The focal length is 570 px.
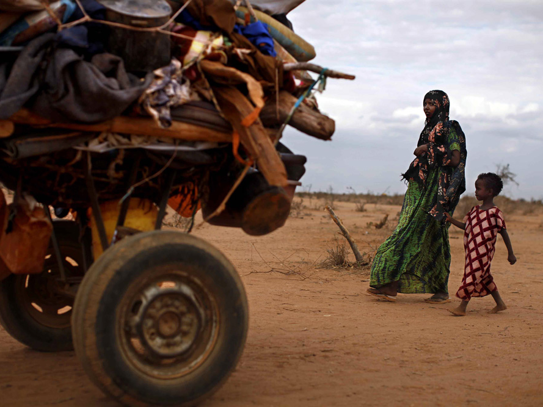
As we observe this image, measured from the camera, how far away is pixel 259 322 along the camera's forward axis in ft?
16.7

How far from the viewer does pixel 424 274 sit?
615 cm

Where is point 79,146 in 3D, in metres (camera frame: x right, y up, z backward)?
(-0.92, 0.28, -2.73)

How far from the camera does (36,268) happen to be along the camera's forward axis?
3145 mm

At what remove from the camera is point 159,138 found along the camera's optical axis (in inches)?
114

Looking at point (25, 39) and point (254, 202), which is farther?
point (254, 202)

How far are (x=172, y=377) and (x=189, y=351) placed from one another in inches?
5.9

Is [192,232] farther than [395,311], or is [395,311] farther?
[192,232]

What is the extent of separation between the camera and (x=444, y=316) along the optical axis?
18.8 ft

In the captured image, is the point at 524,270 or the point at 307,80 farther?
the point at 524,270

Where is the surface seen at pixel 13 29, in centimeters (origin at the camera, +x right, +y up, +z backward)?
(-121, 81, -266)

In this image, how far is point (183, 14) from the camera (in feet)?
10.1

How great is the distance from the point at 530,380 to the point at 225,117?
268 cm

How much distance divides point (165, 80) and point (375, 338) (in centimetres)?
290

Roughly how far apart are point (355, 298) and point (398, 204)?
28556 mm

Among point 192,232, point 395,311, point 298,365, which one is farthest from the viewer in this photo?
point 192,232

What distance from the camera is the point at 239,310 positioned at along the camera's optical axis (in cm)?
291

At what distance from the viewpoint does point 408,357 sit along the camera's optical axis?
4.22m

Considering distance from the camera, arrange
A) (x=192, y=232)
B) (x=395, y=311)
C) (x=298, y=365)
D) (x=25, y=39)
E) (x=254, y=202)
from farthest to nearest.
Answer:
(x=192, y=232) → (x=395, y=311) → (x=298, y=365) → (x=254, y=202) → (x=25, y=39)

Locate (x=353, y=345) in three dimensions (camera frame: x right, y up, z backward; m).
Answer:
(0.64, -1.11, -4.46)

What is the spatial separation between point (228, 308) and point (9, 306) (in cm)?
170

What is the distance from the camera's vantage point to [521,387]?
3.65 meters

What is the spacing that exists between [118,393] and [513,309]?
16.5 feet
